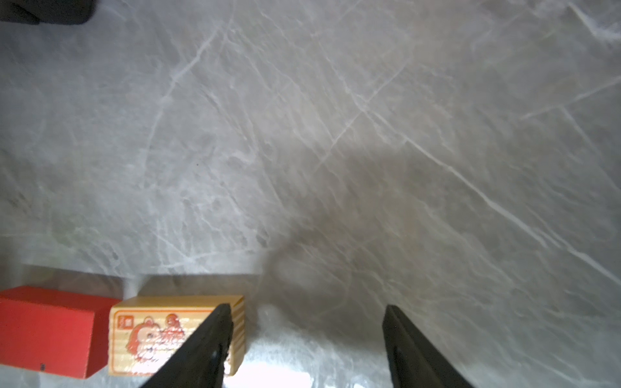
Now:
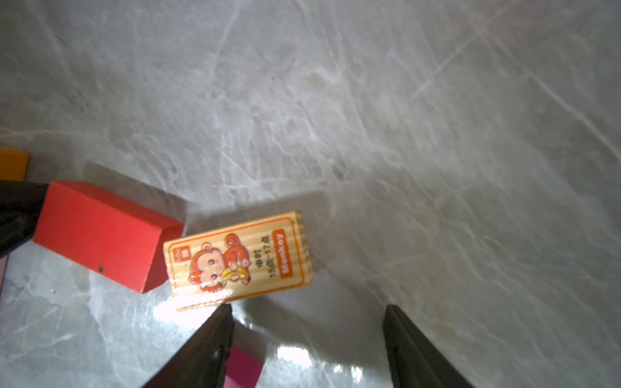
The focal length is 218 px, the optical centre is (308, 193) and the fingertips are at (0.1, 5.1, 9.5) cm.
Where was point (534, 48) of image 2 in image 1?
[406, 117]
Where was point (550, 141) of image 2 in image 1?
[430, 191]
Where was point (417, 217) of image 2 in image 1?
[333, 271]
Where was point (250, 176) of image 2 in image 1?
[185, 253]
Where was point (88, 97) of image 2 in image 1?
[31, 199]
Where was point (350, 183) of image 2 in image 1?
[273, 248]
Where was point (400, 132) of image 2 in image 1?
[310, 198]
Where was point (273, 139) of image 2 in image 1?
[202, 218]
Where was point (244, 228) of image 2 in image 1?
[185, 311]
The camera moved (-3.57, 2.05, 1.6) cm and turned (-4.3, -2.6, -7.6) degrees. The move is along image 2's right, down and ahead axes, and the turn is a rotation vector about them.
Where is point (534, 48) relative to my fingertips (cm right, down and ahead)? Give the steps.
In image 1: (406, 117)
Lens distortion: small
Corrected for the turn = (406, 117) rotated by (4.3, 2.6, 7.6) degrees = (432, 111)
Disparity in x = 432 - 534 = -102 px
Pixels from centre = 432 - 308 = 124 px
Depth = (focal length * move right - pixels from centre * move ahead) / disparity = (218 * (-3.57) - 124 * 1.6) / (-102) = (-778.26 - 198.4) / (-102) = -976.66 / (-102) = 9.6 cm
Right of the camera ~ 9.9 cm
Down from the camera ~ -6.0 cm
From the fingertips = (right, down, depth) - fingertips = (9.9, -6.0, 9.6) - (0.1, 5.1, 9.5) = (9.8, -11.1, 0.1) cm
Would the fingertips close on that exact spot? no
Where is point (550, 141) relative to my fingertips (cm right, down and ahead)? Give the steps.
In image 1: (430, 191)
Lens distortion: small
Corrected for the turn = (430, 191) rotated by (4.3, 2.6, 7.6) degrees = (444, 192)
Disparity in x = 444 - 550 = -106 px
Pixels from centre = 444 - 308 = 136 px
Depth = (focal length * move right - pixels from centre * move ahead) / disparity = (218 * (-3.57) - 136 * 1.6) / (-106) = (-778.26 - 217.6) / (-106) = -995.86 / (-106) = 9.4 cm
Right of the camera ~ 10.5 cm
Down from the camera ~ -2.1 cm
From the fingertips = (right, down, depth) - fingertips = (10.5, -2.1, 9.4) - (0.1, 5.1, 9.5) = (10.4, -7.2, -0.1) cm
Would the fingertips close on that exact spot? no
